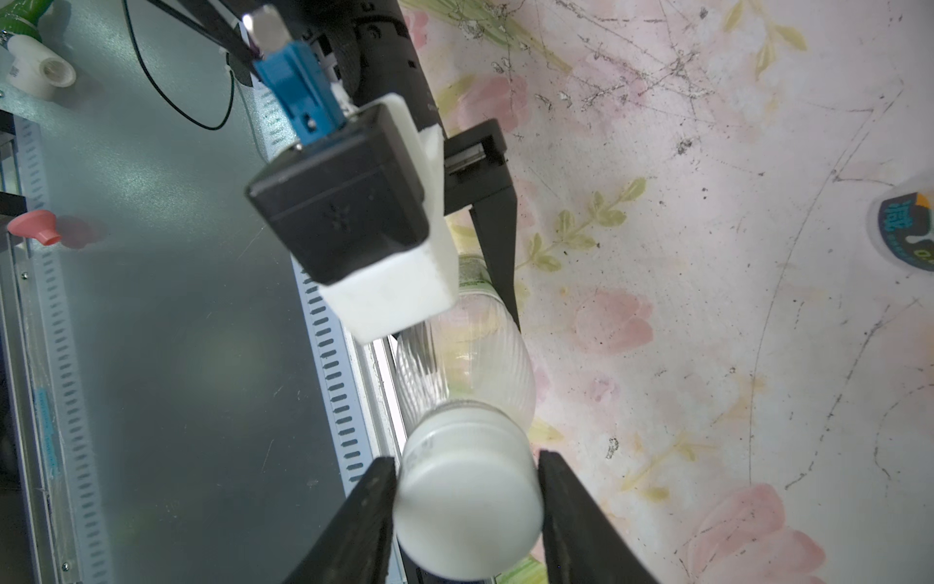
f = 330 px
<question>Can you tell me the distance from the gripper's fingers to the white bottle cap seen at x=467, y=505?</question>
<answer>0.6 in.</answer>
